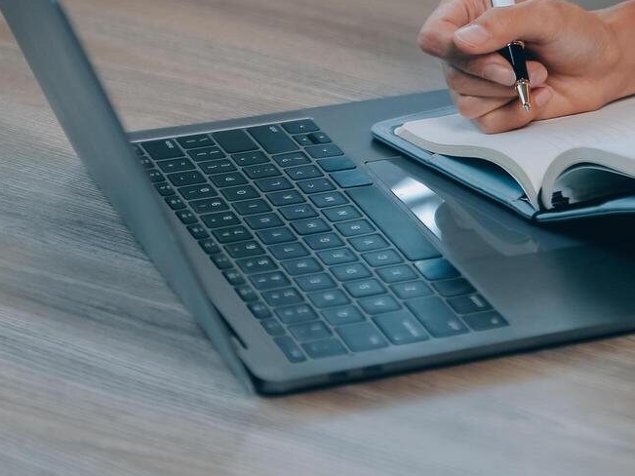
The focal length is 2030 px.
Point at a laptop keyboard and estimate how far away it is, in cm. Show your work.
Position in the image: (308, 242)
Endpoints: (148, 141), (484, 331)
Apparent size = √((484 - 148)² + (331 - 141)²) = 386 px
Physical size ≈ 16.4 cm
Distance = focal length · physical size / apparent size = 2030 · 16.4 / 386 = 86.2 cm
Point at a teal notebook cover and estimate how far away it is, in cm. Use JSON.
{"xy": [630, 203], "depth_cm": 83.4}
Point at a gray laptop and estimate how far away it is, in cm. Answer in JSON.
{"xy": [313, 218], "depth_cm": 89.4}
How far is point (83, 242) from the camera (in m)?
0.890
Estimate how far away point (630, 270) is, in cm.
84.3
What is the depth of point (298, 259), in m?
0.851
